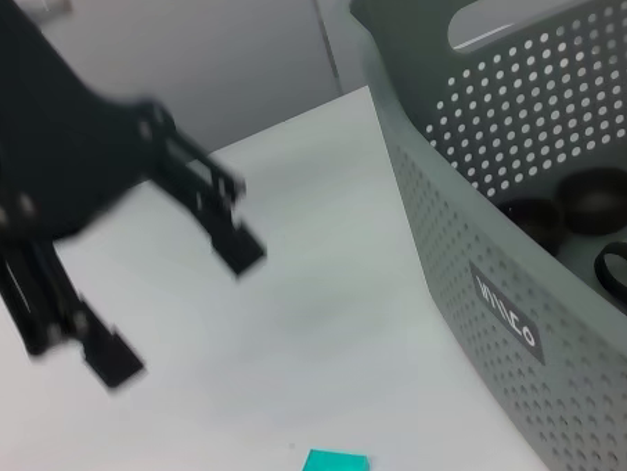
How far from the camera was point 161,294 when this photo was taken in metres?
0.60

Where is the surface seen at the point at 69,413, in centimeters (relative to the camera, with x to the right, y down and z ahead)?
(-15.3, 11.2, 52.4)

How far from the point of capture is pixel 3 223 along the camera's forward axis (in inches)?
12.88

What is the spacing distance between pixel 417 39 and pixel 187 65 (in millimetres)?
393

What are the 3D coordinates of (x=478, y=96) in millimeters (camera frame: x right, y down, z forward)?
(95, -81, 490)

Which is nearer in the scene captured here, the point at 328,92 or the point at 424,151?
the point at 424,151

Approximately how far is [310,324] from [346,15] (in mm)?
206

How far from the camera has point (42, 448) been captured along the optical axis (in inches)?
19.97

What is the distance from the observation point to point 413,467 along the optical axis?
41.8 centimetres

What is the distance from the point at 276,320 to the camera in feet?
1.76

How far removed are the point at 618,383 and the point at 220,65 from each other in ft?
2.00

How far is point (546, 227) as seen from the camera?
0.50 metres

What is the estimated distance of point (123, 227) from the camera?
2.258 feet

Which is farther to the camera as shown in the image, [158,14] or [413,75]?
[158,14]

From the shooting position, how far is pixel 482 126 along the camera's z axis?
500 mm

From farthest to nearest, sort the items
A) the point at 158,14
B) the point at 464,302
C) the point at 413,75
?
1. the point at 158,14
2. the point at 413,75
3. the point at 464,302

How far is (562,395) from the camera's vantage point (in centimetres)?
32.3

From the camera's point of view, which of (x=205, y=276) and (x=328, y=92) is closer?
(x=205, y=276)

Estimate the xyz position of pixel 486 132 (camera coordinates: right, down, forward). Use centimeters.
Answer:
(10.3, -6.1, 50.3)

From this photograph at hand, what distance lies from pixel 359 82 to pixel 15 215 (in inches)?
22.38

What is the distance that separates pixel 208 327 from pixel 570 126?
0.26 m

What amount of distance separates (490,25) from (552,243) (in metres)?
0.37

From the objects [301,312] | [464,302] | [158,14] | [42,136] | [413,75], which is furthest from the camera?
[158,14]
